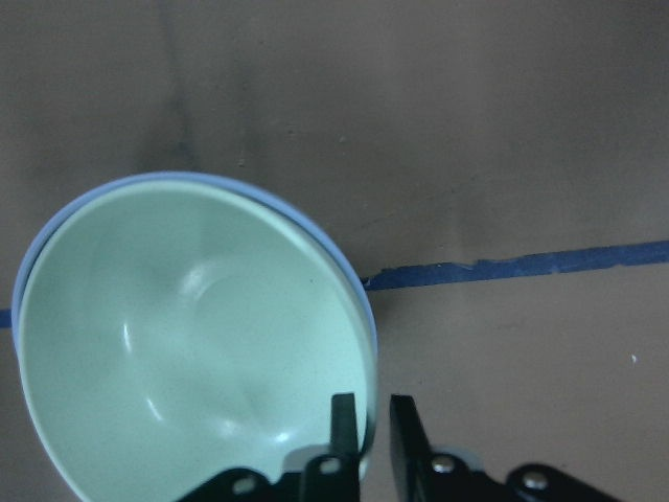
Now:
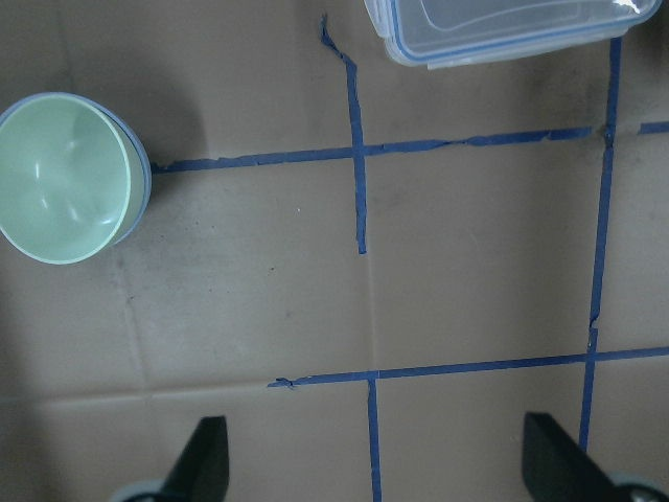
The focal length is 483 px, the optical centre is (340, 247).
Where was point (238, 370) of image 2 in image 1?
out of view
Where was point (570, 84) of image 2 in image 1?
out of view
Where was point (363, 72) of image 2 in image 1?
out of view
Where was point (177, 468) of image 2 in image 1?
on the gripper
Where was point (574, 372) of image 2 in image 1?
out of view
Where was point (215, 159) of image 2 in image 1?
[469, 263]
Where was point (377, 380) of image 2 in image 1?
out of view
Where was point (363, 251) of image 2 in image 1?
out of view
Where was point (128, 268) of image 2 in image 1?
hidden
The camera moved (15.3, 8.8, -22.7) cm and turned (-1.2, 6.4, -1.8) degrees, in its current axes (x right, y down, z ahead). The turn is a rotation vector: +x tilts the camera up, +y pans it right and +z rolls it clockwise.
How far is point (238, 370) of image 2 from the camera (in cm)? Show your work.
Same point in image 1: out of view, so can't triangulate
Depth ≈ 51.9 cm
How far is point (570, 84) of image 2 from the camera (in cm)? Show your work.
Same point in image 1: out of view, so can't triangulate
Depth ≈ 44.3 cm
